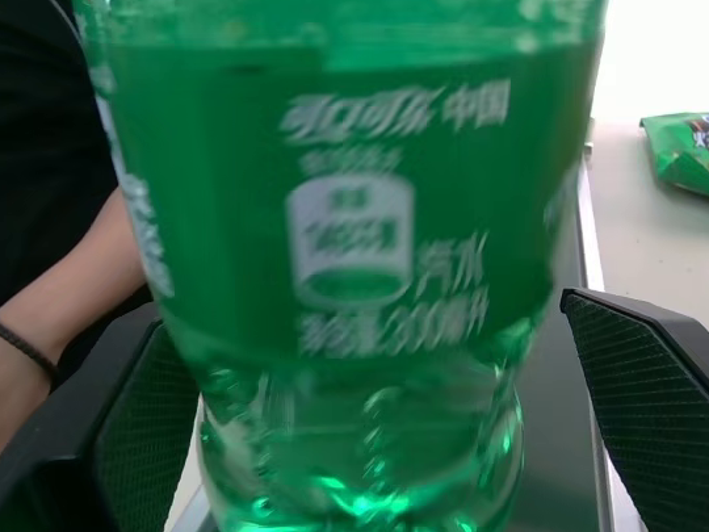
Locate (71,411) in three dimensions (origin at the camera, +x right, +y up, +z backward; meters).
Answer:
(-0.033, -0.017, -0.060)

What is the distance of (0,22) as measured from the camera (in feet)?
1.454

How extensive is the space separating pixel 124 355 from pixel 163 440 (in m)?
0.014

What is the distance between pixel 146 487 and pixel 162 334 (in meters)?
0.021

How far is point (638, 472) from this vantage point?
7.9 centimetres

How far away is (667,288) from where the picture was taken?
0.294 meters

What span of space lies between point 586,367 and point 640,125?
492 millimetres

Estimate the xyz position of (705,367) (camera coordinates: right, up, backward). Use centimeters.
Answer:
(4.5, -1.3, -6.7)

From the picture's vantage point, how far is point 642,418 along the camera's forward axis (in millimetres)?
78

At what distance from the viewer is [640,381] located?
3.08 inches

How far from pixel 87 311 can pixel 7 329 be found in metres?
0.055

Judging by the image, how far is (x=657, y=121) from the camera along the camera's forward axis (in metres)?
0.438

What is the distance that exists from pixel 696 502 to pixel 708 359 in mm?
18

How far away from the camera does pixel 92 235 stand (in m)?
0.419

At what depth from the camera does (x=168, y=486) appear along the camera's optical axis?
7.5 cm

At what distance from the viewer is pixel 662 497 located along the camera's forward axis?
0.073m

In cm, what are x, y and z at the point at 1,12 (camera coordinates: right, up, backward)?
(-31.2, 22.5, -44.2)

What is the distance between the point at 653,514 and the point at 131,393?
0.243 ft
